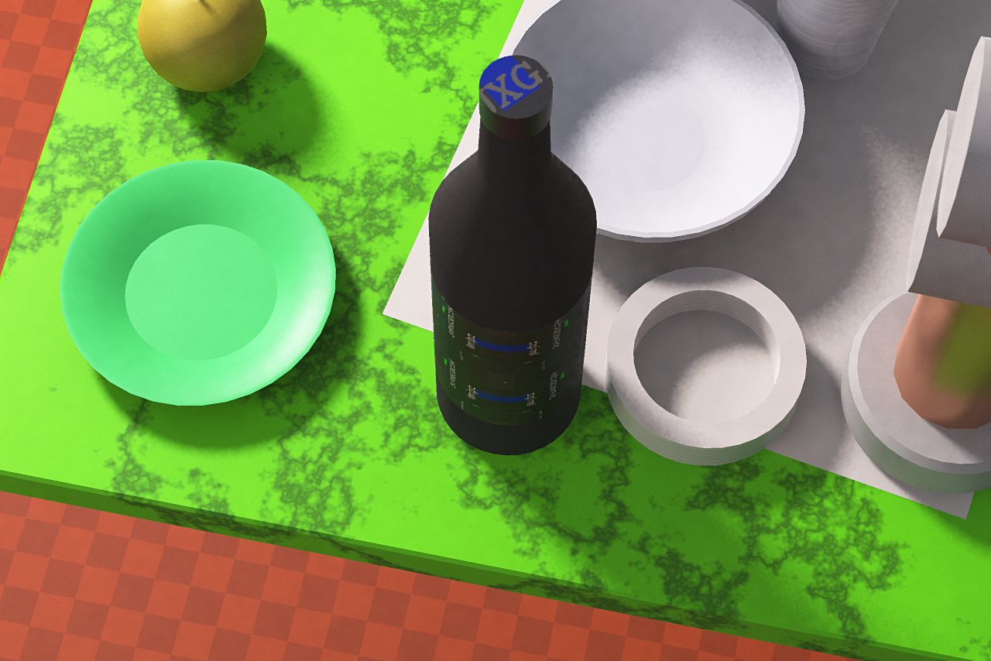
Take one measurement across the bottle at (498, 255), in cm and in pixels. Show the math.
Actual size ≈ 7.3 cm
Endpoints: (430, 255), (593, 255)
Size in the image = 593 - 430 = 163 px
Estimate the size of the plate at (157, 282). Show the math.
Actual size ≈ 14.5 cm
Endpoints: (60, 282), (334, 282)
Size in the image = 334 - 60 = 274 px
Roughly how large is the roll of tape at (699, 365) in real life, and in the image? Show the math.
Actual size ≈ 10.3 cm
Endpoints: (606, 352), (804, 380)
Size in the image = sqrt((804 - 606)^2 + (380 - 352)^2) = 200 px
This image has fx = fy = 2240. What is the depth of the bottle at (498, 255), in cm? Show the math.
Depth = focal length * actual size / size in the image = 2240 * 7.3 / 163 = 100.3 cm
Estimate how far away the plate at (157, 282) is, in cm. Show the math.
Depth = focal length * actual size / size in the image = 2240 * 14.5 / 274 = 118.5 cm
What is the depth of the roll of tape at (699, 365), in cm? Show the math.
Depth = focal length * actual size / size in the image = 2240 * 10.3 / 200 = 115.4 cm
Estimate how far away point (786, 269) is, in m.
1.205
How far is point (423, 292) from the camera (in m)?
1.198
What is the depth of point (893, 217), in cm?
121.9
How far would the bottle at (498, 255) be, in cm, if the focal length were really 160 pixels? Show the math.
Depth = focal length * actual size / size in the image = 160 * 7.3 / 163 = 7.2 cm
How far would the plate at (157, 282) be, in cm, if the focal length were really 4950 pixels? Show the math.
Depth = focal length * actual size / size in the image = 4950 * 14.5 / 274 = 262.0 cm
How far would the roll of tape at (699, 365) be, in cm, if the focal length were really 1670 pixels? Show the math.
Depth = focal length * actual size / size in the image = 1670 * 10.3 / 200 = 86.0 cm
